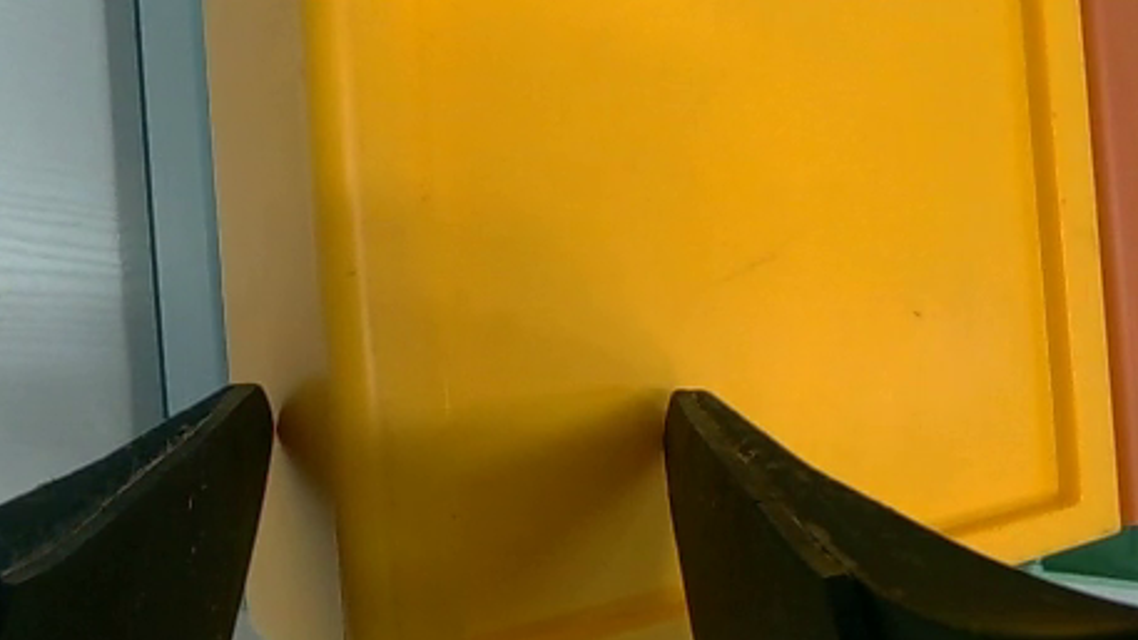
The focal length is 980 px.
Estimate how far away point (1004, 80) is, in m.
0.177
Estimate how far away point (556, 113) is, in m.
0.139
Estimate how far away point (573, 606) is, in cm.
13.9
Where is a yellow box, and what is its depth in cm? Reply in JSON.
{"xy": [686, 21], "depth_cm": 14.9}
